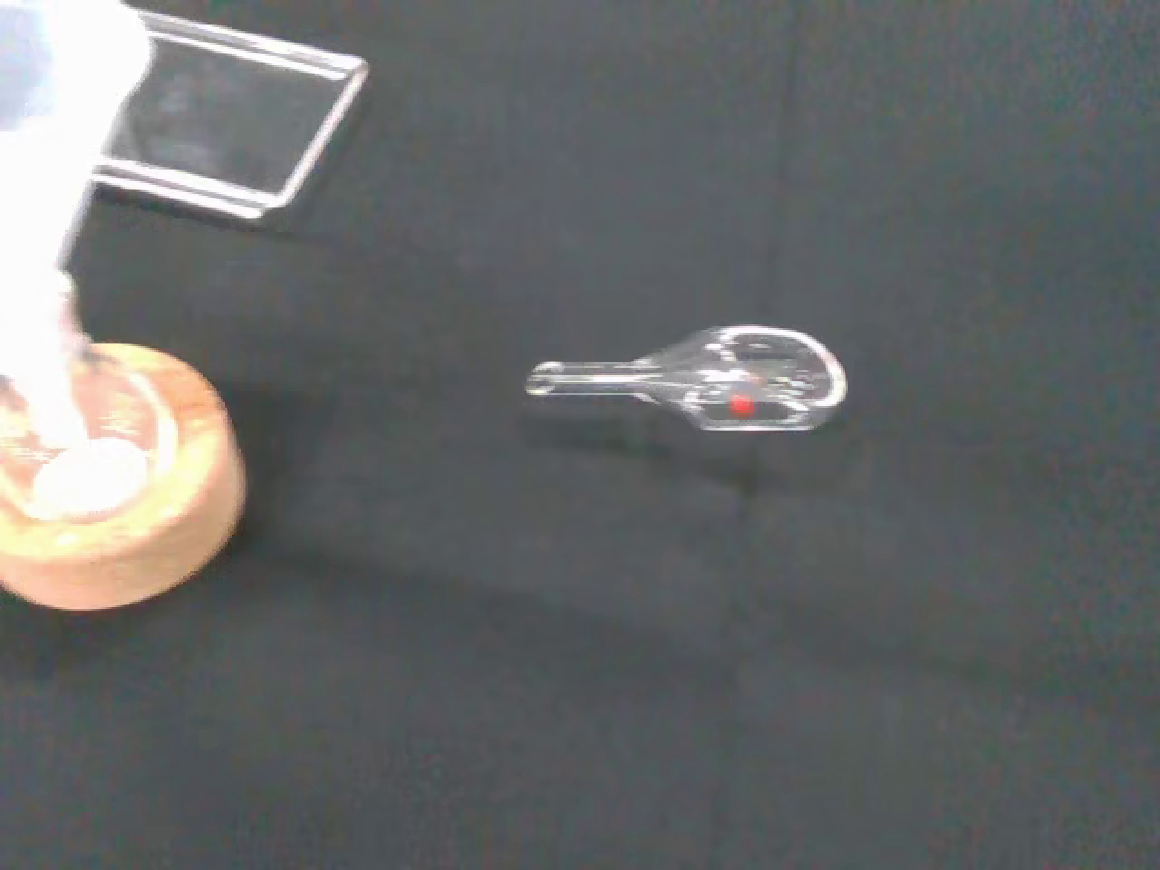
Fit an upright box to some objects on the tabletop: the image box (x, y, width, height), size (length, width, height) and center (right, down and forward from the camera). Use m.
clear glass flask: [526, 326, 322, 105], [0.108, 0.030, 0.027], [0.037, -0.021, 0.380] m

